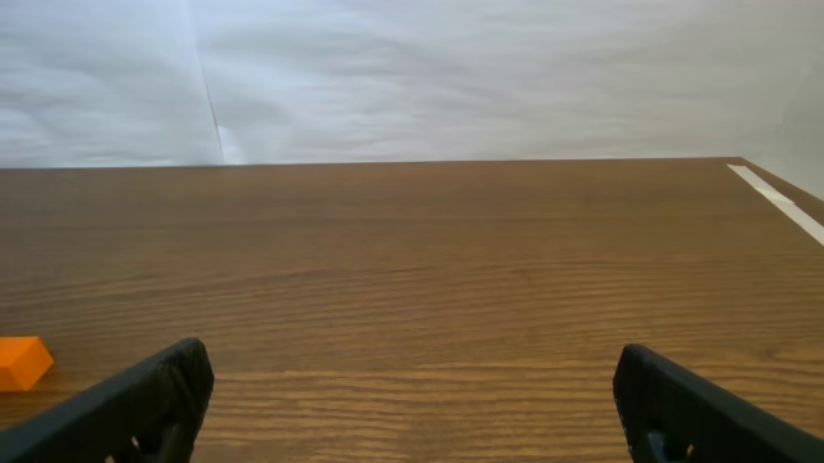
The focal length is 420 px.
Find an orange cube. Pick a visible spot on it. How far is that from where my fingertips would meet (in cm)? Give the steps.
Where the fingertips would meet: pixel (411, 365), depth ≈ 9.9 cm
Orange cube: pixel (27, 360), depth ≈ 29.3 cm
Forward = object depth - fingertip depth = 29.3 - 9.9 = 19.4 cm
Right of the fingertips ≈ -26.8 cm
Down from the fingertips ≈ 5.7 cm
Straight-line distance = √(forward² + right² + down²) = √(19.4² + (-26.8)² + 5.7²) = 33.6 cm
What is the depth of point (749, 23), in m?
0.541
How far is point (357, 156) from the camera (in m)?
0.625
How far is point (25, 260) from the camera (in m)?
0.424
